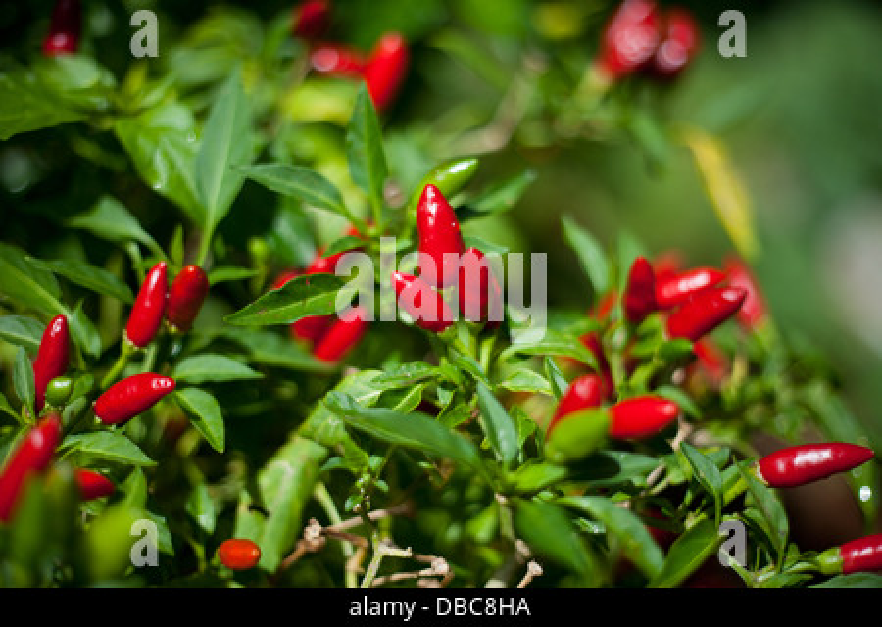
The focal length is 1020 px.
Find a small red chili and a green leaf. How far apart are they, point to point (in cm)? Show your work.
Small red chili: at (810, 463), depth ~ 22.9 cm
Green leaf: at (224, 153), depth ~ 25.2 cm
Difference across the image ~ 15.5 cm
Depth difference = 25.2 - 22.9 = 2.3 cm
Straight-line distance = sqrt(difference across the image**2 + depth difference**2) = sqrt(15.5**2 + 2.3**2) = 15.7 cm
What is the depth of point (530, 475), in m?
0.213
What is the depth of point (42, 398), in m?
0.224
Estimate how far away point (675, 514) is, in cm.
23.9
